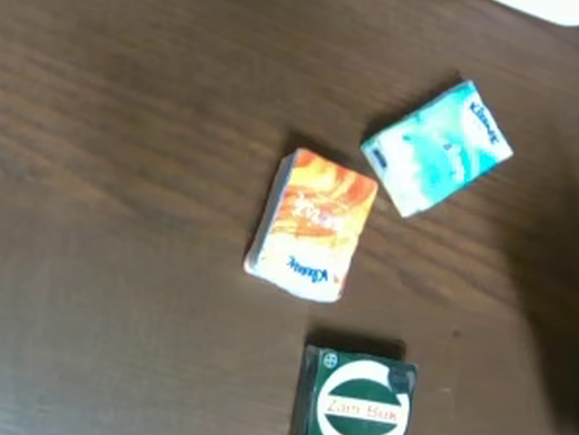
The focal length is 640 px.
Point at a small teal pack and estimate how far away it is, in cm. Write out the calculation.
Position in the image: (441, 147)
Edges: (382, 183), (492, 117)
Apparent span = sqrt((492 - 382)^2 + (183 - 117)^2) = 128 px
Physical span ≈ 7.7 cm
Depth = focal length * physical span / apparent span = 640 * 7.7 / 128 = 38.5 cm
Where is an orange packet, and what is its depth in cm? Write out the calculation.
Position in the image: (320, 203)
Edges: (288, 290), (334, 164)
Apparent span = sqrt((334 - 288)^2 + (290 - 164)^2) = 134 px
Physical span ≈ 7.5 cm
Depth = focal length * physical span / apparent span = 640 * 7.5 / 134 = 35.8 cm
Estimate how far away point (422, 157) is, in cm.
36.6
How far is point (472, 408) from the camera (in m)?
0.402
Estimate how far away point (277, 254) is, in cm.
34.6
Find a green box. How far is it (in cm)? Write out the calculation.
Position in the image: (355, 389)
Edges: (298, 400), (407, 418)
Apparent span = sqrt((407 - 298)^2 + (418 - 400)^2) = 110 px
Physical span ≈ 6.3 cm
Depth = focal length * physical span / apparent span = 640 * 6.3 / 110 = 36.7 cm
